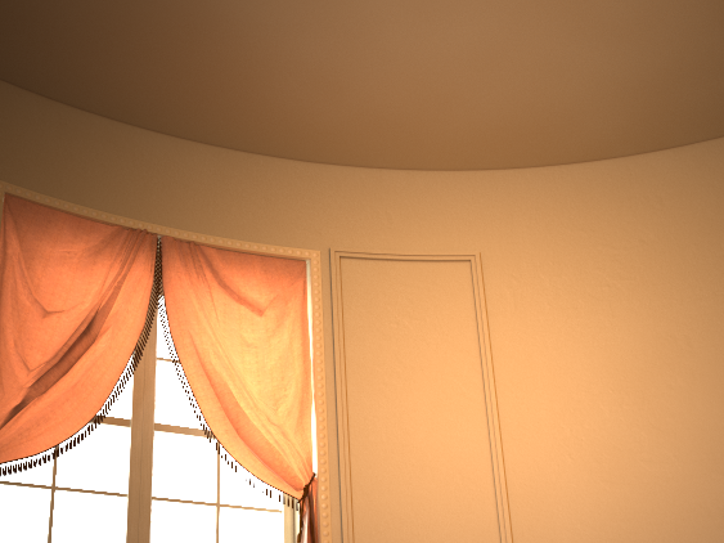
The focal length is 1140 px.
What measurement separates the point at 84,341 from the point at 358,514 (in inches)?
49.9

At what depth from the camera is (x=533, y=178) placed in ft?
18.3

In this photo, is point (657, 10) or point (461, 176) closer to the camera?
point (657, 10)

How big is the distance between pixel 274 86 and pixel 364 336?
114 cm

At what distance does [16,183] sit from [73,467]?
45.9 inches

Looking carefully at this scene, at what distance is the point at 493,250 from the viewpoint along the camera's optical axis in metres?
5.36

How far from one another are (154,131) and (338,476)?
5.83 feet

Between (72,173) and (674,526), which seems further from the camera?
(72,173)

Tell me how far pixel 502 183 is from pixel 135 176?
1713mm

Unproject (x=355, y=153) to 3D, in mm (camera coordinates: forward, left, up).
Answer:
(5464, 26, 550)

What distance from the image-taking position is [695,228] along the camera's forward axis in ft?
17.2

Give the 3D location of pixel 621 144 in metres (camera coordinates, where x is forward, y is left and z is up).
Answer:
(5.47, -1.25, 0.61)

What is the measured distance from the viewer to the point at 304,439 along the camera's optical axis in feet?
15.6

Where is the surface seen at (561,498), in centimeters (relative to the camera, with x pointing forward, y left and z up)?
(469, -84, -95)

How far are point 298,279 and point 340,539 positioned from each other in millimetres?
1230

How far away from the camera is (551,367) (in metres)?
5.02

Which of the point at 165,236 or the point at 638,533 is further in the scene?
the point at 165,236

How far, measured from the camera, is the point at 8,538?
168 inches

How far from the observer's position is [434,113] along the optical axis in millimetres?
5235

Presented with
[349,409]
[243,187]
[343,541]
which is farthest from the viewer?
[243,187]

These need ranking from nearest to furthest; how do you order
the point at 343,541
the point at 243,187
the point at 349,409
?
1. the point at 343,541
2. the point at 349,409
3. the point at 243,187

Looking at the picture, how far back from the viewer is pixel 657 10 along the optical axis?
4728 millimetres

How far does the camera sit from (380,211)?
5.43 metres
